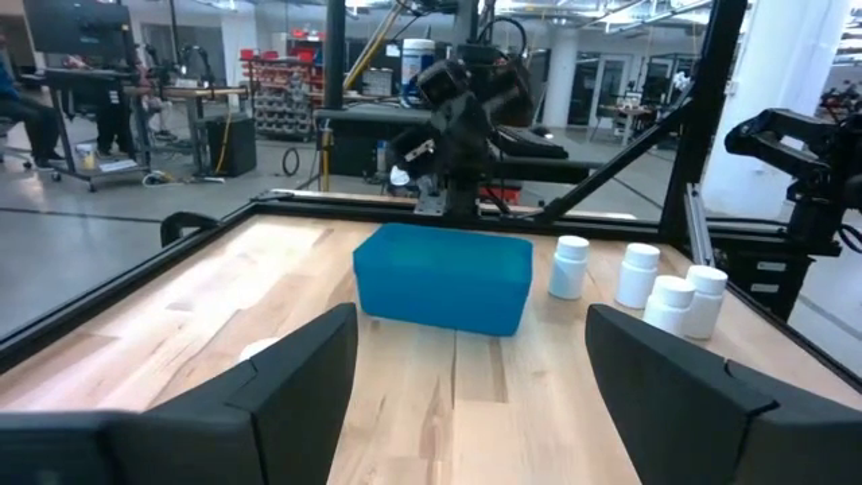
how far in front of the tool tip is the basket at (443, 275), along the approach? Depth-wise, along the approach, the basket lies in front of the fingers by 31.5 centimeters.
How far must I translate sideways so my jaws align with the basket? The left/right displacement of the basket relative to the tool tip is 0.2 centimeters to the left.
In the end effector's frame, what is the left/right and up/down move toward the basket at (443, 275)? The sideways and vertical offset from the gripper's axis to the basket at (443, 275) is 0.2 centimeters to the left and 12.5 centimeters down.
